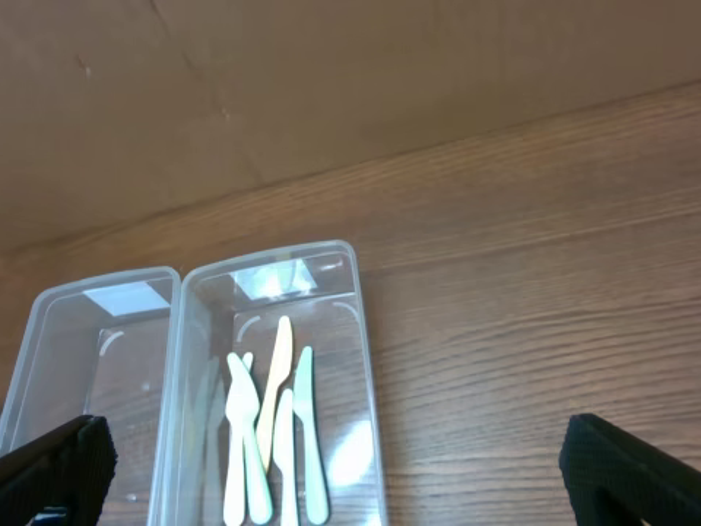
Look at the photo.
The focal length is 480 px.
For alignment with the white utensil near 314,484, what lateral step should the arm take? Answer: 0.018 m left.
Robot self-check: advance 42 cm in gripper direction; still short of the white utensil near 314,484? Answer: No.
